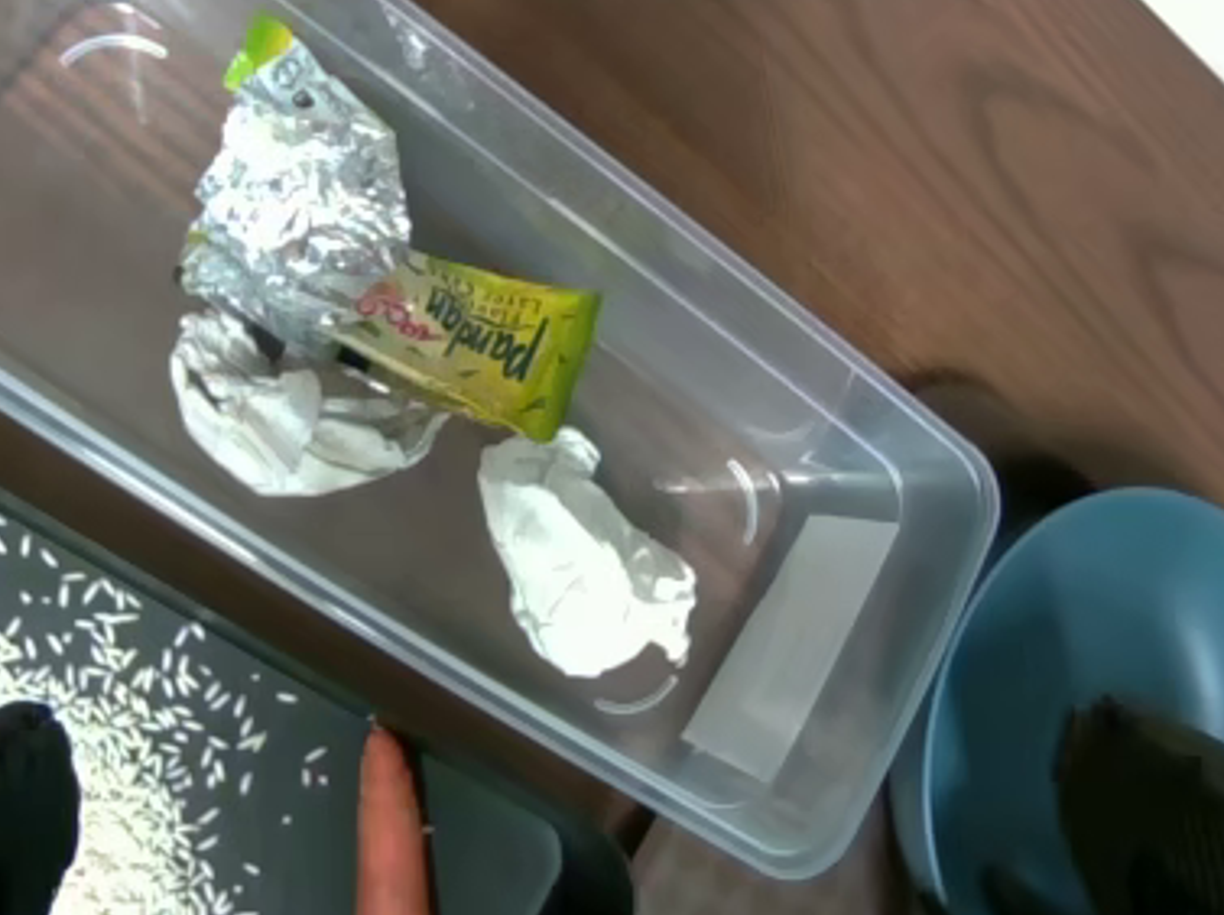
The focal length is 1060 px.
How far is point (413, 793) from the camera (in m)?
0.329
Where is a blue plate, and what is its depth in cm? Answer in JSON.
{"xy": [1141, 608], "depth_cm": 43.3}
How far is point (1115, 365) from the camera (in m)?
0.457
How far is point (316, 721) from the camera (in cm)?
33.0
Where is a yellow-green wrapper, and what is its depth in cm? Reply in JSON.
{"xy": [482, 335], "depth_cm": 32.2}
